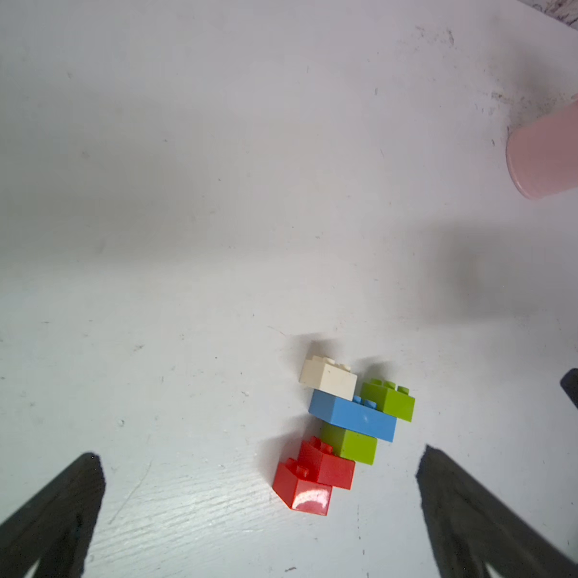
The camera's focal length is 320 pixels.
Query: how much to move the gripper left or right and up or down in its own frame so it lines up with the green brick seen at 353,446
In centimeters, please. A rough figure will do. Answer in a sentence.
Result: The gripper should go 7 cm right and 12 cm down.
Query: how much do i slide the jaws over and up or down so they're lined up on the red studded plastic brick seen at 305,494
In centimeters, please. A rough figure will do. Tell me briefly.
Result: 3 cm right and 14 cm down, roughly.
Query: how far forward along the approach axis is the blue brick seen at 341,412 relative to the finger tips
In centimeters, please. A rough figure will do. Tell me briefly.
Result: Around 11 cm forward.
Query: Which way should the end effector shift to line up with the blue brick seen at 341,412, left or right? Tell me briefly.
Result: Easy: right.
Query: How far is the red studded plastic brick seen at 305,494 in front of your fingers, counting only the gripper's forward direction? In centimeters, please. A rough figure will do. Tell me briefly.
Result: Looks like 8 cm.
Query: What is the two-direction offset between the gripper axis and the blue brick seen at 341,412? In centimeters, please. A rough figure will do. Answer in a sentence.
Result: The in-plane displacement from the gripper axis to the blue brick seen at 341,412 amounts to 6 cm right and 10 cm down.
